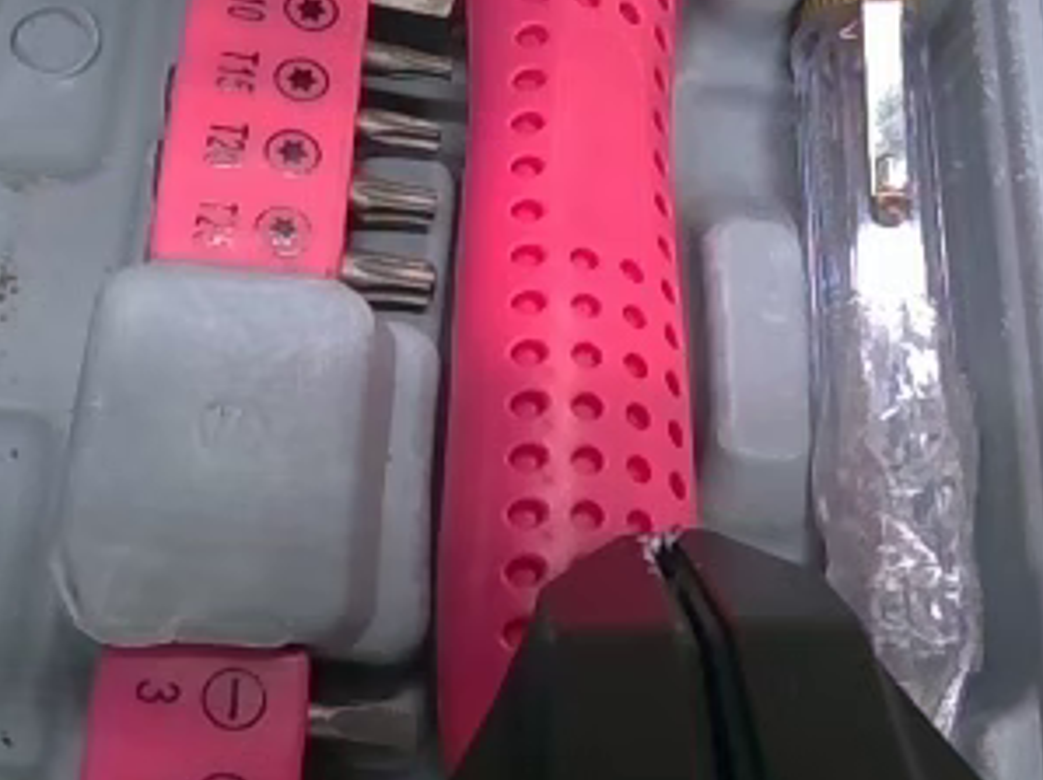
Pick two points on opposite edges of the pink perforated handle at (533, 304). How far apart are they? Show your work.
True size ≈ 2.1 cm
Edge pixels: (448, 302), (682, 310)
Size in pixels = √((682 − 448)² + (310 − 302)²) = 234 px
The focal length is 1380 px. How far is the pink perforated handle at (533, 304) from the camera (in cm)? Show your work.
Distance from the camera = focal length × true size / size in pixels = 1380 × 2.1 / 234 = 12.4 cm
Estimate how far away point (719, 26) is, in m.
0.146
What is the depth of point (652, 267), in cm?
12.4
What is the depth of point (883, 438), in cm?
12.3
